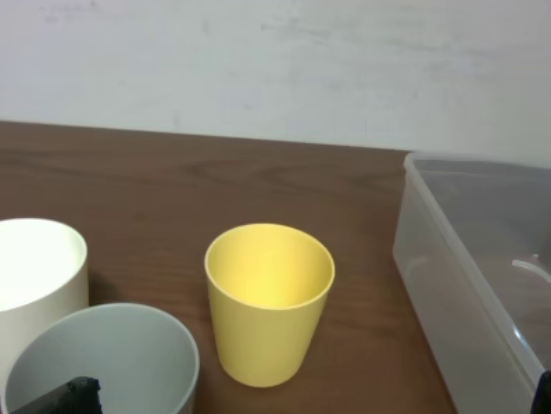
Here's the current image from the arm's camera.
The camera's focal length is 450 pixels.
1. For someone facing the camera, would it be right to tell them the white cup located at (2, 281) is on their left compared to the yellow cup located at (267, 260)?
no
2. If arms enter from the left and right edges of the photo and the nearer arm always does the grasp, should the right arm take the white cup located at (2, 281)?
no
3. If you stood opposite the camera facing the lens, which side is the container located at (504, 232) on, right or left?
left
